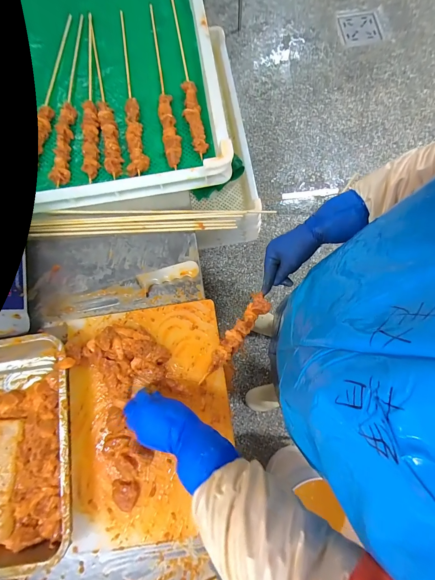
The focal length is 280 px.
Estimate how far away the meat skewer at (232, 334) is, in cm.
48.7
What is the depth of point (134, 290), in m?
0.535
